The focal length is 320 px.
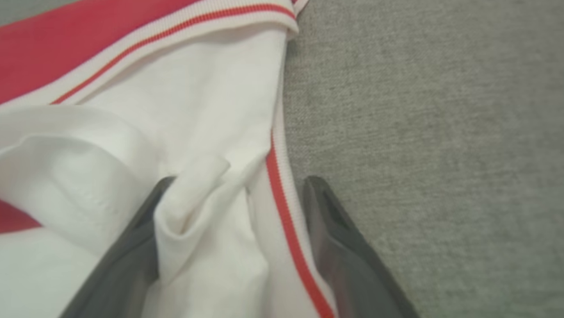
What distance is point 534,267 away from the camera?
82 millimetres

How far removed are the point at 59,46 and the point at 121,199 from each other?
8.8 cm

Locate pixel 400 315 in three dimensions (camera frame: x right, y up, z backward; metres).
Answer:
(0.023, -0.031, -0.066)

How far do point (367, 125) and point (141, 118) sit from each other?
0.248 ft

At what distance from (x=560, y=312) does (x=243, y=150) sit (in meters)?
0.086

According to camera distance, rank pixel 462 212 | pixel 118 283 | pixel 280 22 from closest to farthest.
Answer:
pixel 118 283, pixel 462 212, pixel 280 22

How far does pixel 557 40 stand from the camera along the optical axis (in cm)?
11.1

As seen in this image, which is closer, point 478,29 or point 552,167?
point 552,167

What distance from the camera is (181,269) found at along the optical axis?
0.080 meters

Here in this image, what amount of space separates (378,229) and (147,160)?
70mm

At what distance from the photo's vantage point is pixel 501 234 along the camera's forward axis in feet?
0.281

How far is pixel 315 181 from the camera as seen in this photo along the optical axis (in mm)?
93

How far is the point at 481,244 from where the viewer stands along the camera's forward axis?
0.085 m

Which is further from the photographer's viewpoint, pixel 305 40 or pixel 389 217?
pixel 305 40

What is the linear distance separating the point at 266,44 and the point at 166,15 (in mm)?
39

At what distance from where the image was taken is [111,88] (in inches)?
4.27

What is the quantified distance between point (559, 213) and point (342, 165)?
0.176ft

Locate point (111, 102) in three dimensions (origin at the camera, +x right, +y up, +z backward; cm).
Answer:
(-6.2, 2.1, -10.6)

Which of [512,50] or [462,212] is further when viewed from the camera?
[512,50]

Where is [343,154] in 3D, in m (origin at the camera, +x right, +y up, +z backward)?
(0.018, 0.001, -0.100)

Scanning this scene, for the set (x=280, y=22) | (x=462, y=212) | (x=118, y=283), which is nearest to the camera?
(x=118, y=283)

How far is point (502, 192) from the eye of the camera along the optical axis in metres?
0.090

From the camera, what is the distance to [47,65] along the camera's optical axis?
119 millimetres
